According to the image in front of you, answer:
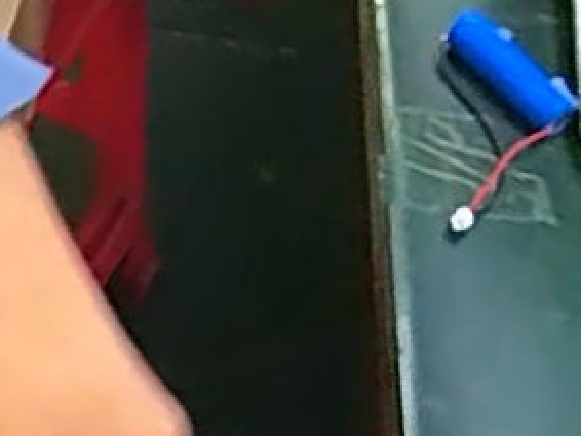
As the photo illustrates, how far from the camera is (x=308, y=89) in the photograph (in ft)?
4.358

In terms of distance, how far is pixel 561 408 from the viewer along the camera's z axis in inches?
13.82

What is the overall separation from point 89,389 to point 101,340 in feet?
0.044

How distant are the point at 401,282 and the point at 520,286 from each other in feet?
0.122

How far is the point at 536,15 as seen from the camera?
1.502 ft

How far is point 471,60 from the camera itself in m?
0.428

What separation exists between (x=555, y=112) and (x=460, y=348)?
3.90 inches

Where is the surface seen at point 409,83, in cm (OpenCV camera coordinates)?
(3.9, -4.4, 42.4)

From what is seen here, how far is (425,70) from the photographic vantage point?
1.409 ft

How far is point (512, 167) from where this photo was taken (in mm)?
405

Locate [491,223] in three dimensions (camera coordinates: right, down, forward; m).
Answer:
(0.061, 0.002, 0.390)

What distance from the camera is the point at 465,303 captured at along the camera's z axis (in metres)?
0.367

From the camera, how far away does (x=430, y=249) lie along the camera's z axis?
0.379m

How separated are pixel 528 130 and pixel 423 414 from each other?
0.382ft

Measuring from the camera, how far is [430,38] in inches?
17.20

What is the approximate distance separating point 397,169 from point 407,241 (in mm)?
28

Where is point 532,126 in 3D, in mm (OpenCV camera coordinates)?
(78, -29, 413)
